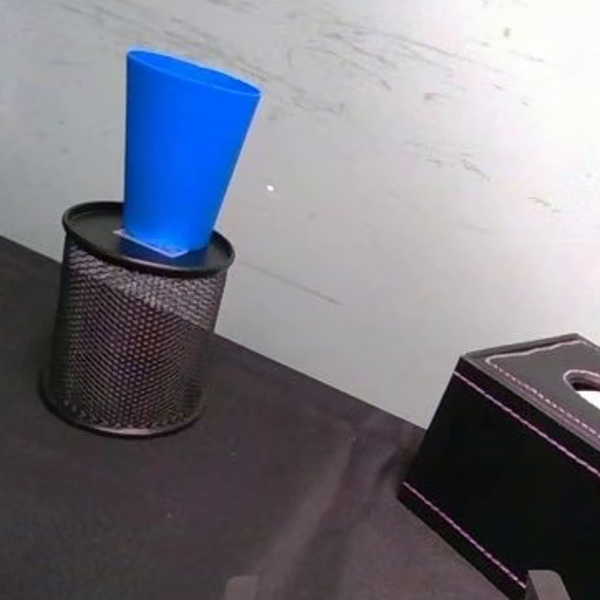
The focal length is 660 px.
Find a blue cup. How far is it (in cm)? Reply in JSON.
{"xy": [189, 111], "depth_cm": 28.7}
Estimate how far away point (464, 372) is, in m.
0.320
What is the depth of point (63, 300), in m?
0.320
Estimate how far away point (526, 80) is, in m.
0.569
